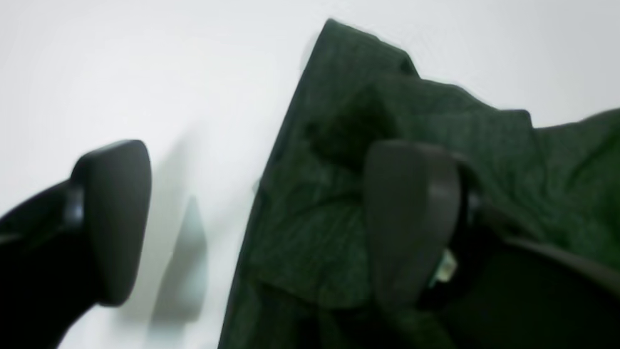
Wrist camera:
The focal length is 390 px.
point (x=554, y=201) observed depth - 16.6 centimeters
point (x=66, y=14) vs point (x=535, y=110) farther - Point (x=535, y=110)
3D dist point (x=554, y=201) to point (x=22, y=45) - 21.7 centimeters
point (x=185, y=41) distance to camera - 15.0 centimeters
